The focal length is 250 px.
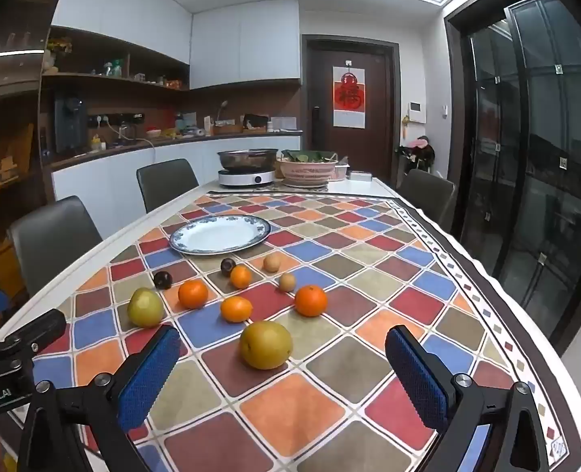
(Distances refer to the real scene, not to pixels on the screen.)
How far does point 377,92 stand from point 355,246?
7.779 ft

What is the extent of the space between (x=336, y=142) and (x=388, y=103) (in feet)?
2.35

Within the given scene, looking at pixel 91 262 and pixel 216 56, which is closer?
pixel 91 262

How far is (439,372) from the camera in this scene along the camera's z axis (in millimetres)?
65

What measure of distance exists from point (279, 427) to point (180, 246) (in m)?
0.38

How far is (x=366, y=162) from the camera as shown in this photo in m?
2.44

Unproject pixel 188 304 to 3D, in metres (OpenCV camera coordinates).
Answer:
(-0.126, 0.083, 0.281)

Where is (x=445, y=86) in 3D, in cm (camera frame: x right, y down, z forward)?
(129.3, -126.7, 149.7)

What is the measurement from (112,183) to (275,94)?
66.29 inches

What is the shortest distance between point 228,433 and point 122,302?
0.25 m

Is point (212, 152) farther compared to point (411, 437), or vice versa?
point (212, 152)

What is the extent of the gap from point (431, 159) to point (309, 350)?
2235 millimetres

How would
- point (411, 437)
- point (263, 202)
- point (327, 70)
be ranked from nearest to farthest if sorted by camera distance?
point (411, 437) → point (263, 202) → point (327, 70)

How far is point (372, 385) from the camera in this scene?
191 mm

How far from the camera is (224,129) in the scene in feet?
6.86

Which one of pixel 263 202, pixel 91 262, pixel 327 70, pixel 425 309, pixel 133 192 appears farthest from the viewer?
pixel 327 70

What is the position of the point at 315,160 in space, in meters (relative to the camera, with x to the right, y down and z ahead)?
(0.106, -0.323, 1.034)

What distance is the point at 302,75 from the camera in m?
1.81

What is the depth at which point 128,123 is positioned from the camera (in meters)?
1.45

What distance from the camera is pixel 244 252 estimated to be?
441 millimetres

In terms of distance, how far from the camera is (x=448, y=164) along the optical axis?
1.67 m

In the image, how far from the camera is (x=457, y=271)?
0.38 metres

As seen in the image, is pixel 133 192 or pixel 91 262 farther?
pixel 133 192
